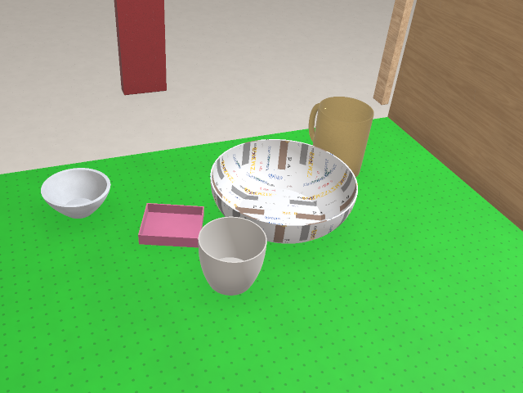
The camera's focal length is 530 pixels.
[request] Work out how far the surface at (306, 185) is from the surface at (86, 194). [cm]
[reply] 33.2 cm
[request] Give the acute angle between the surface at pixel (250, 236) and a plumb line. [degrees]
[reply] 5 degrees
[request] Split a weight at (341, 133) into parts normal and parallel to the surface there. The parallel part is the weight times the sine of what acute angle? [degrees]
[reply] 90 degrees
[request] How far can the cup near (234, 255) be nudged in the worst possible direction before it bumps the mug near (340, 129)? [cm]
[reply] 23.8 cm
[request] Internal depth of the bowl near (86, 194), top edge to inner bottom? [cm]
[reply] 3.6 cm
